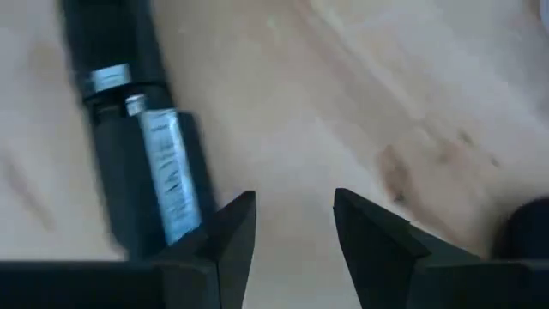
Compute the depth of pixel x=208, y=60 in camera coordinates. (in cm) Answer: Approximately 14.4cm.
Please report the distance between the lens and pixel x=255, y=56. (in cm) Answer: Approximately 14.5cm.
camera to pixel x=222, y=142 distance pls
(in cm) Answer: Approximately 13.7cm.
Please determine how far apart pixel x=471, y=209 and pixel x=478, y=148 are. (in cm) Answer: Approximately 3.1cm.
